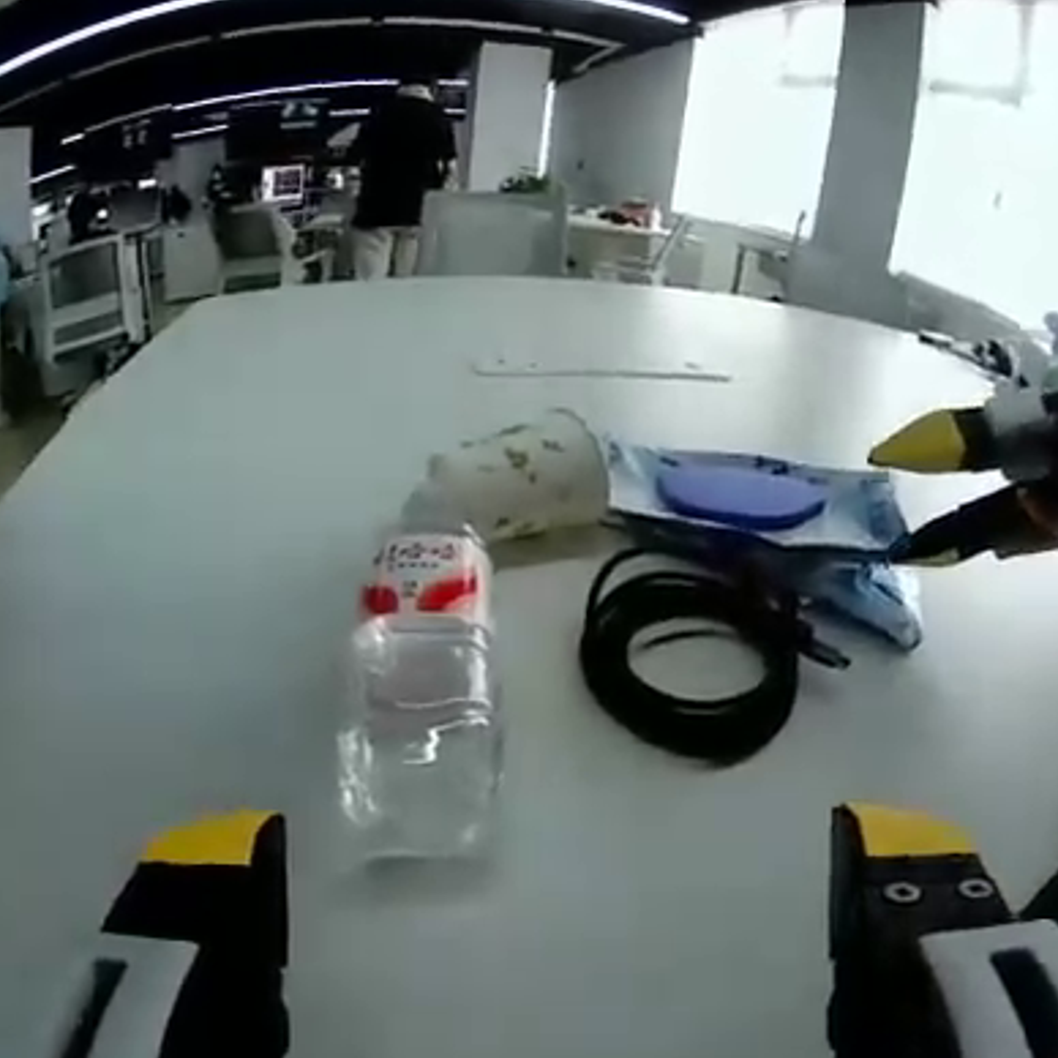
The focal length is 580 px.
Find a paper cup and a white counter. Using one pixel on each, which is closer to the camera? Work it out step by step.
Paper cup: at (519, 473), depth ≈ 28.7 cm
White counter: at (216, 459), depth ≈ 37.4 cm
Compare the depths: 28.7 < 37.4
Closer: paper cup
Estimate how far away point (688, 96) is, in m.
3.360
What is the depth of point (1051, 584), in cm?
35.8
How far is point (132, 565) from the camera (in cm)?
27.1
